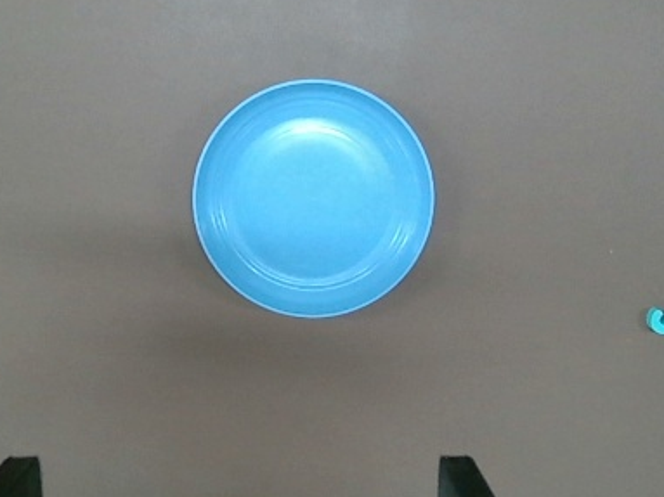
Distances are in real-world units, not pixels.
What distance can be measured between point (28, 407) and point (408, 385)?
1.127 feet

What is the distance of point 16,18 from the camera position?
52.5 cm

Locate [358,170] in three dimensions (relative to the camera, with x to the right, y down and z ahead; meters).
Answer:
(0.021, -0.066, 0.564)

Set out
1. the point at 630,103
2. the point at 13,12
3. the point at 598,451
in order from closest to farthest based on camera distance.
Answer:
the point at 13,12 → the point at 630,103 → the point at 598,451

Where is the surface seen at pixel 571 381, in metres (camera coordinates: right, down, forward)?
(0.214, 0.119, 0.625)

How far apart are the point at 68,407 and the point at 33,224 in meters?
0.170

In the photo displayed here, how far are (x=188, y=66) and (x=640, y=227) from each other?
41.1 centimetres

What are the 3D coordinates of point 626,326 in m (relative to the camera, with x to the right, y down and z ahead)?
(0.260, 0.068, 0.617)

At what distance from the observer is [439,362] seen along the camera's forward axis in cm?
61.2

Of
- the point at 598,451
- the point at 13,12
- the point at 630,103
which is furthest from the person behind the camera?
the point at 598,451

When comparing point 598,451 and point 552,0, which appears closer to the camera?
point 552,0

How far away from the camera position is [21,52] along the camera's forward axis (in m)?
0.531

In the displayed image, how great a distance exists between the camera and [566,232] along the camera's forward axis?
596 mm

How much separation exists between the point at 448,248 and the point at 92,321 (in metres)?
0.318

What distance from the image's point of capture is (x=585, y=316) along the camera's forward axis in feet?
2.010

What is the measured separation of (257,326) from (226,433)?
106 mm

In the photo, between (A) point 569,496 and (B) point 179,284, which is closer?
(B) point 179,284

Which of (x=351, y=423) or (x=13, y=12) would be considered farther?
(x=351, y=423)

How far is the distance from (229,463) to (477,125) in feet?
1.225

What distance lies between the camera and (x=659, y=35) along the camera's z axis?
566mm

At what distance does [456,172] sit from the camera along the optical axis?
57.8 cm

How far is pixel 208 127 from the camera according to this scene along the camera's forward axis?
1.822ft

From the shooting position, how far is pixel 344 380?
60.9cm
